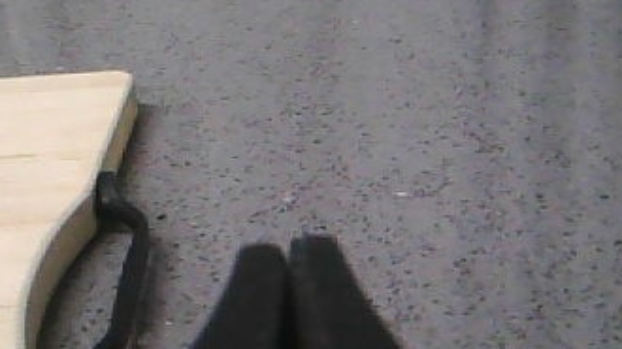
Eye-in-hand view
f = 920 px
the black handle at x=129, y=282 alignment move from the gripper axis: Left: 5cm; down: 8cm.
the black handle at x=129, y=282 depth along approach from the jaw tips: 13cm.
